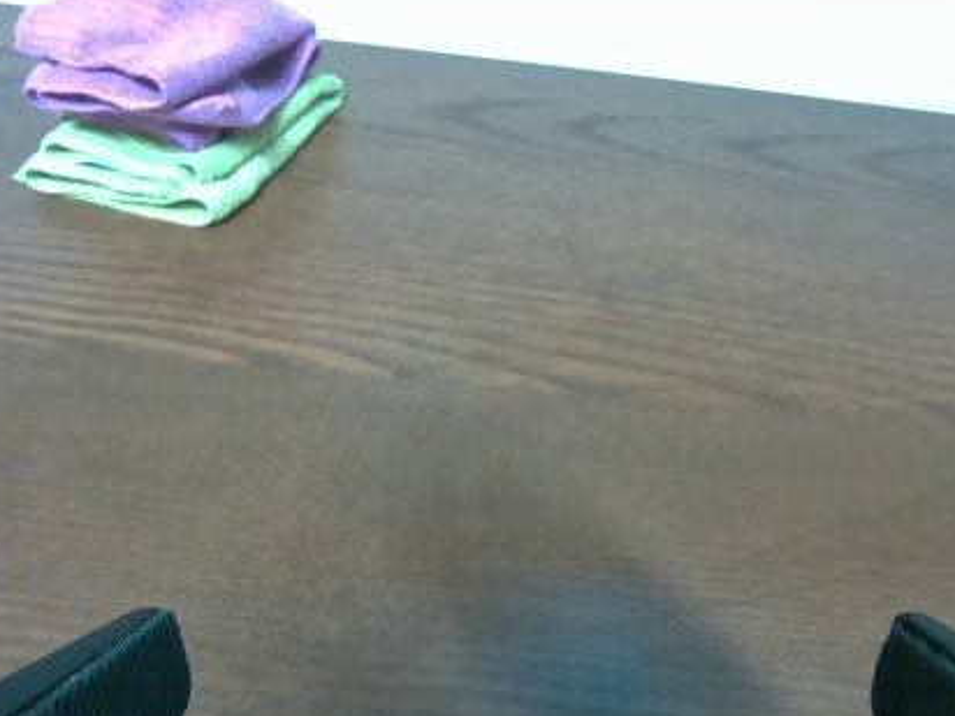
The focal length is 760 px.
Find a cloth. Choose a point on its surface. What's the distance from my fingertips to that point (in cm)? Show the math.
Where the fingertips would meet: pixel (516, 652), depth ≈ 9.5 cm
Cloth: pixel (126, 172), depth ≈ 37.7 cm
Ahead = object depth - fingertip depth = 37.7 - 9.5 = 28.2 cm
Right of the fingertips ≈ -20.0 cm
Down from the fingertips ≈ -14.2 cm
Distance = sqrt(ahead^2 + right^2 + down^2) = sqrt(28.2^2 + (-20.0)^2 + (-14.2)^2) = 37.4 cm
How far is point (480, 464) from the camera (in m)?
0.29
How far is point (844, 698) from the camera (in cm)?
24.1
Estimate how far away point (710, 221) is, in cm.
43.9
